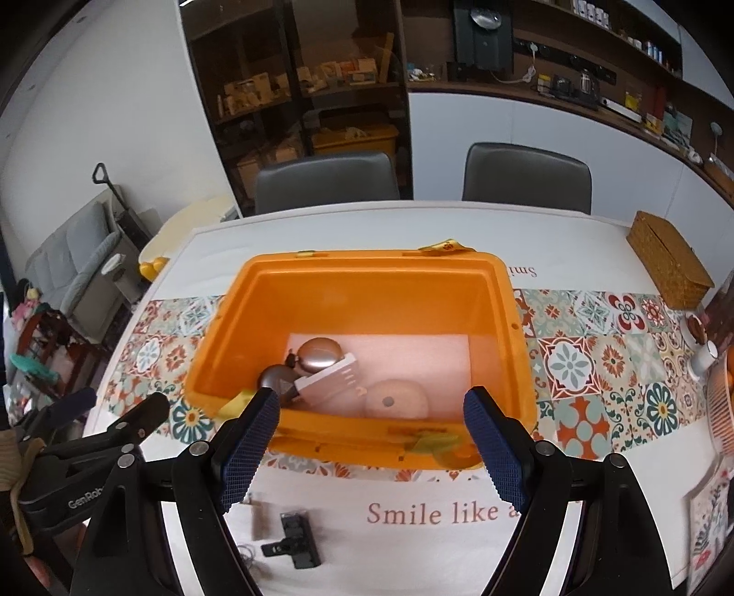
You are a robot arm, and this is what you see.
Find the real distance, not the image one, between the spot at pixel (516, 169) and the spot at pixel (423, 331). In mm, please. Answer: Around 525 millimetres, point to point.
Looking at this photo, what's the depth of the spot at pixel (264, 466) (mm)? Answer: It's roughly 298 millimetres from the lens.
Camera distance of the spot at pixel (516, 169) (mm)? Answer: The spot at pixel (516, 169) sits about 572 millimetres away.
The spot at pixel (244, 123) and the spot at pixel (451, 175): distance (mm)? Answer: My estimate is 985 millimetres.
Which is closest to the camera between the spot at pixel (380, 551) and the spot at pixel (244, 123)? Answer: It's the spot at pixel (380, 551).
